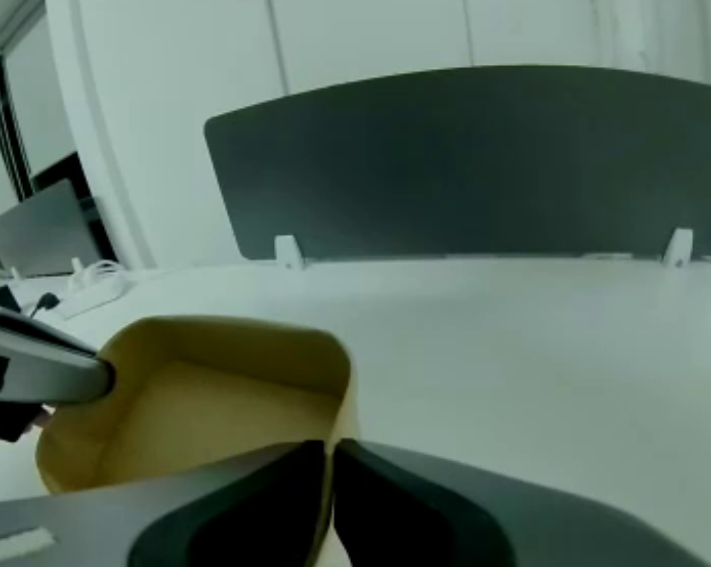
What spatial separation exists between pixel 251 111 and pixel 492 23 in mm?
384

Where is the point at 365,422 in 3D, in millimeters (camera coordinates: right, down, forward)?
(9, 111, 234)

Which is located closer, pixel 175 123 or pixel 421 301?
pixel 421 301

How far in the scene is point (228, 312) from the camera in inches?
16.03

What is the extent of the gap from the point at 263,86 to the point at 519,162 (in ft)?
1.400

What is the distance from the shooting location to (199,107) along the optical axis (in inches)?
19.94

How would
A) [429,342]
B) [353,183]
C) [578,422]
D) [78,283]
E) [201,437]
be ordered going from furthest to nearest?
[78,283] → [353,183] → [429,342] → [578,422] → [201,437]

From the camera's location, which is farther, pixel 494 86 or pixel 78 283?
pixel 78 283

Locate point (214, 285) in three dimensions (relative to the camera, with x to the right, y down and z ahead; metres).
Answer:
(-0.238, 0.003, 0.489)

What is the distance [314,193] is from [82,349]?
348 mm

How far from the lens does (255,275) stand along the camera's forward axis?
501mm

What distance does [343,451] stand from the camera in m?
0.098

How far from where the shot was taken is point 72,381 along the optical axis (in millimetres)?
121

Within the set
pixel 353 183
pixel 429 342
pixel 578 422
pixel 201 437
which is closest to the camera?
pixel 201 437

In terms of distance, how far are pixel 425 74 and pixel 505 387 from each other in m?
0.344

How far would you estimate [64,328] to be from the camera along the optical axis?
0.427 meters

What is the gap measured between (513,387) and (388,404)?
10.8 centimetres

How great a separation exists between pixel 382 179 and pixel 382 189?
0.014 m

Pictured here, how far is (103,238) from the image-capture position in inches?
26.39

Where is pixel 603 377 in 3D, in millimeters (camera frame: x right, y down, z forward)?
(221, 81, 231)

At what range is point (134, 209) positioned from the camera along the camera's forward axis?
649mm

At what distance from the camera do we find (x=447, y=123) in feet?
1.149
